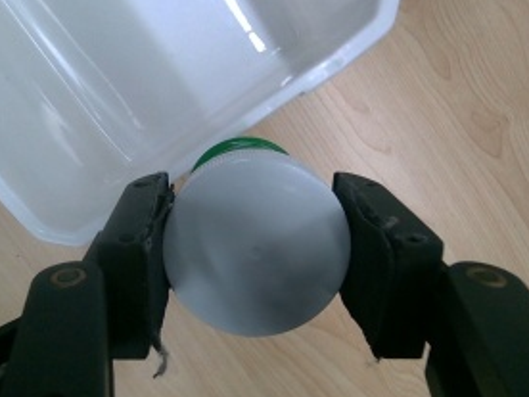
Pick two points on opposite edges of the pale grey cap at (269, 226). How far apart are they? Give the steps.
Real span ≈ 3.9 cm
Edges: (200, 319), (310, 172)
Span in the image = √((310 - 200)² + (319 - 172)²) = 184 px
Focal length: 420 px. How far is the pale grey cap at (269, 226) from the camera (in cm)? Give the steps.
Depth = focal length × real span / span in the image = 420 × 3.9 / 184 = 8.9 cm
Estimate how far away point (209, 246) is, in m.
0.087
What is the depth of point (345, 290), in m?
0.090
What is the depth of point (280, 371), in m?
0.327
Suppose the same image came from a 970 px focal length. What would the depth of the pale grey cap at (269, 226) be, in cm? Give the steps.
Depth = focal length × real span / span in the image = 970 × 3.9 / 184 = 20.6 cm
